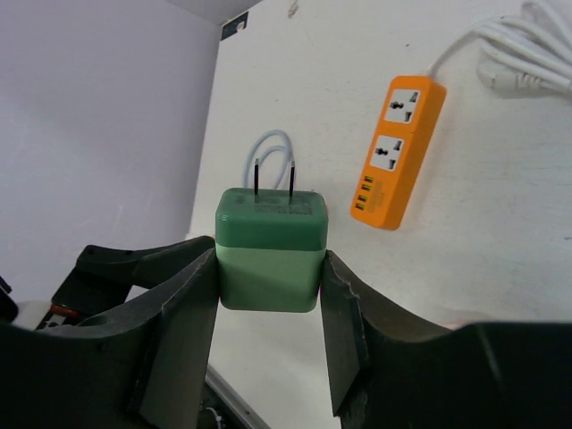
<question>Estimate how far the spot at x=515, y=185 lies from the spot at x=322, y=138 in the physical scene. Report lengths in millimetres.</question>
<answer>258 mm.</answer>
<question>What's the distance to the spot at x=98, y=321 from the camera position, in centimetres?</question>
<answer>7.5 cm.</answer>
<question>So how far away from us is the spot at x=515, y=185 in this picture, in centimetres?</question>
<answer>29.8 cm.</answer>
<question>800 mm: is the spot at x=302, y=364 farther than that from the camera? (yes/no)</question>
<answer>No.</answer>
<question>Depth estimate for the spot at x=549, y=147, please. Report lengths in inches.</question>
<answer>11.1 in.</answer>
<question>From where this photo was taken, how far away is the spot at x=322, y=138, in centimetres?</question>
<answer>49.3 cm.</answer>
